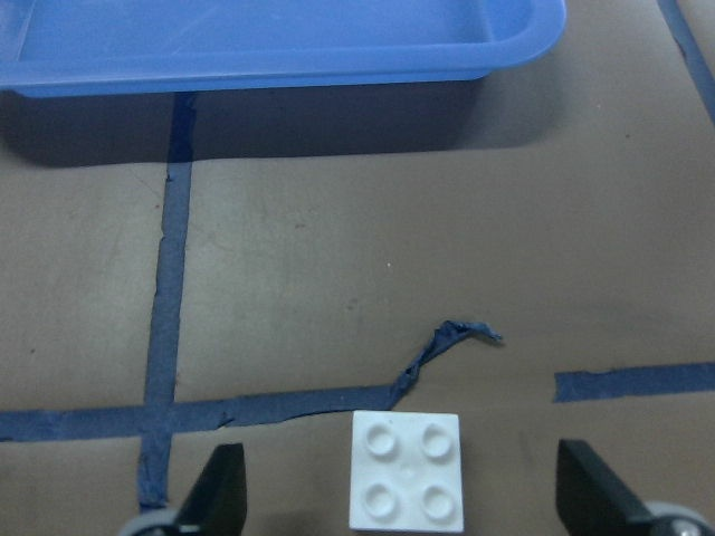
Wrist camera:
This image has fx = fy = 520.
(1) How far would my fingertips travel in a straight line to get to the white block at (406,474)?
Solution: 9 millimetres
